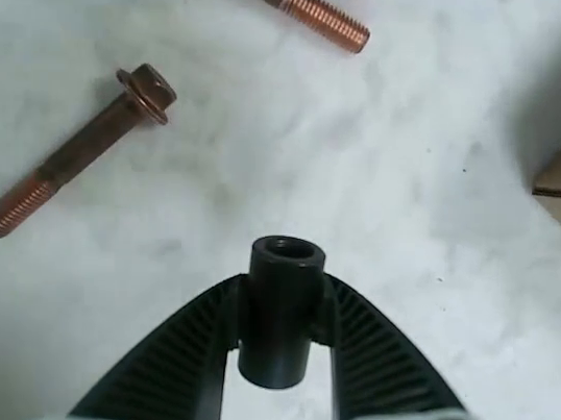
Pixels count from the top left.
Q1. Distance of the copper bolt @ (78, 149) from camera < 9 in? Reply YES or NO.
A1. YES

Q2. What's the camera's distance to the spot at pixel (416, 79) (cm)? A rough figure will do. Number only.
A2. 16

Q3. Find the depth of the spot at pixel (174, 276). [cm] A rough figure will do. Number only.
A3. 15

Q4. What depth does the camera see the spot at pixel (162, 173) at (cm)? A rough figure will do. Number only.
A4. 15

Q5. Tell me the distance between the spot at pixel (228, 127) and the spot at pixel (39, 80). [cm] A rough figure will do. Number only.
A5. 6

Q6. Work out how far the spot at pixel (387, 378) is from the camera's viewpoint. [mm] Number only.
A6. 88

